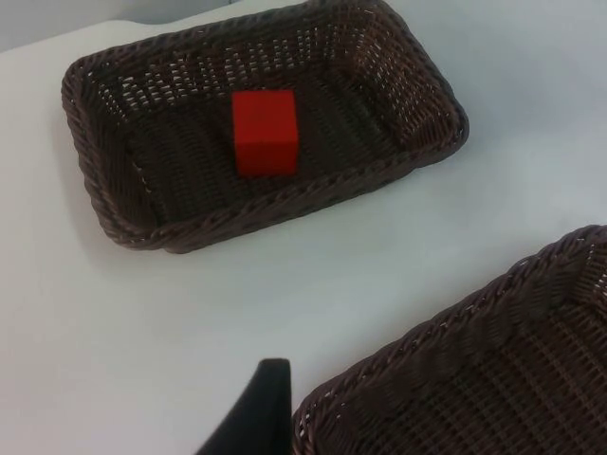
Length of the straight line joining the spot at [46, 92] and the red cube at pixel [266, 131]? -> 23.9 cm
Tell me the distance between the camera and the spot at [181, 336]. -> 43.7 cm
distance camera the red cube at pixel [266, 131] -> 44.8 cm
